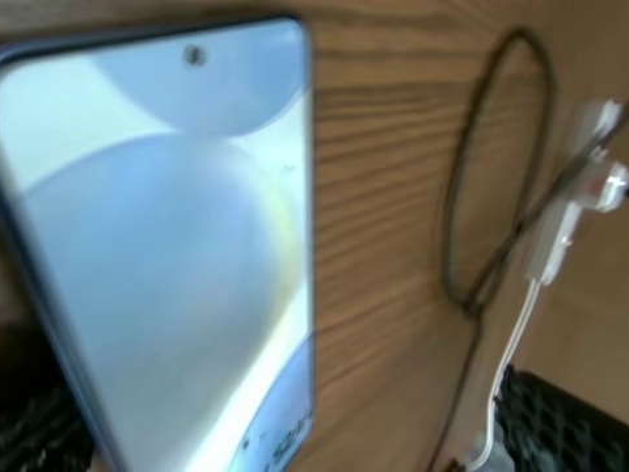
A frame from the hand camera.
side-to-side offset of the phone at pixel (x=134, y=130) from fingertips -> left: 2.8 cm
